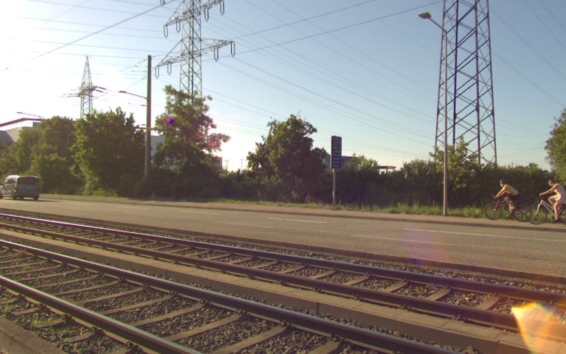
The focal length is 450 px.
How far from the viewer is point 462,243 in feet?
38.0

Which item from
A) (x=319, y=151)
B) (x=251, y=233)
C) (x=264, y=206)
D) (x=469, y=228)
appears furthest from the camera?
(x=319, y=151)

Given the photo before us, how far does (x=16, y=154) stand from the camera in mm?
70421

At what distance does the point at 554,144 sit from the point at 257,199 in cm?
1897

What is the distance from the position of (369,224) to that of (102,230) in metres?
9.28

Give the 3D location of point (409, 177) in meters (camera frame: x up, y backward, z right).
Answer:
(-0.01, -25.29, 6.95)

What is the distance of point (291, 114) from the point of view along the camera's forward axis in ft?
98.3

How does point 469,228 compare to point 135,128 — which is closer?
point 469,228

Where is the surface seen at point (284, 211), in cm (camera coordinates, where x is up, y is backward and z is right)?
(-171, -2327, 4)

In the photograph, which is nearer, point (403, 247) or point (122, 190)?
point (403, 247)

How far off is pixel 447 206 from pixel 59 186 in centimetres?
4150

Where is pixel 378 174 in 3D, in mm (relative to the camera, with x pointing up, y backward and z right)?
(147, -26601, 5531)

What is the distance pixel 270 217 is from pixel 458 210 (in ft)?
28.6

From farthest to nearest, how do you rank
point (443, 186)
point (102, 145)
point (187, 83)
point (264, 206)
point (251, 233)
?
point (187, 83) → point (102, 145) → point (264, 206) → point (443, 186) → point (251, 233)

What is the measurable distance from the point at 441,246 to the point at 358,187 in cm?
1574

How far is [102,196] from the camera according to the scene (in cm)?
3964

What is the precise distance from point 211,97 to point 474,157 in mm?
21881

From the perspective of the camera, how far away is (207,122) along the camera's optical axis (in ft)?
119

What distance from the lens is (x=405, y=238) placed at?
494 inches

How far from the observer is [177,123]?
36169 mm

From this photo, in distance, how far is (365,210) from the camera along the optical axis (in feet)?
77.8

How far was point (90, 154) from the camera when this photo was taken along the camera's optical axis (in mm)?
37221

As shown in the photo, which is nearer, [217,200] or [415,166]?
[415,166]
